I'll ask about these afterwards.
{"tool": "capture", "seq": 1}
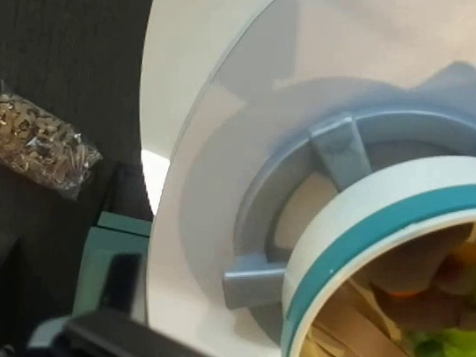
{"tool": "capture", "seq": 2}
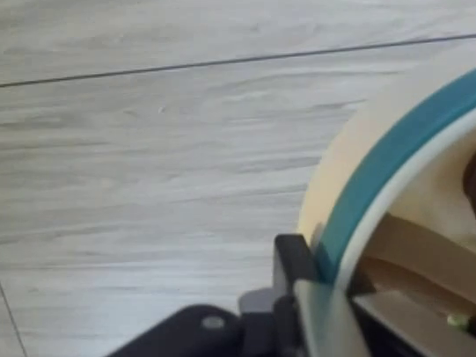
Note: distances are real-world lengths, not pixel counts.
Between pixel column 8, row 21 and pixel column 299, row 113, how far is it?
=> ~68.3 cm
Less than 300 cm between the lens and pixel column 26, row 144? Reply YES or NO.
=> YES
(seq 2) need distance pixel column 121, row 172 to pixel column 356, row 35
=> ~63.1 cm
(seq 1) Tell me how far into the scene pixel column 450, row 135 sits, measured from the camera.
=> ~26.0 cm
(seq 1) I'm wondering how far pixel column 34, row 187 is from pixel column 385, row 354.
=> ~142.8 cm
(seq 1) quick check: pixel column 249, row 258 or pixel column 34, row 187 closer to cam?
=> Pixel column 249, row 258
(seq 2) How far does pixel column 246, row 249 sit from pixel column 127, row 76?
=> ~52.3 cm
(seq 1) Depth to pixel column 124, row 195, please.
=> ~156.2 cm
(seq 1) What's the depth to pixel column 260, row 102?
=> ~25.7 cm
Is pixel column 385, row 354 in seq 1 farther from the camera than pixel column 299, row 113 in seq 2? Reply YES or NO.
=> NO
